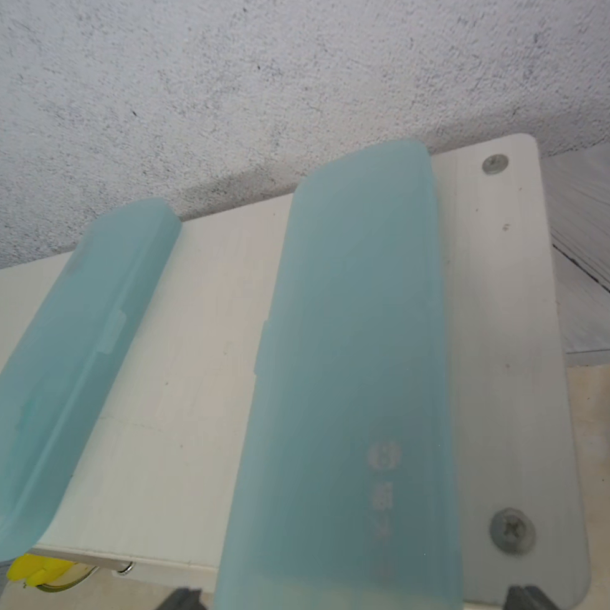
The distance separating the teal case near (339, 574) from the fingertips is 0.022 m.
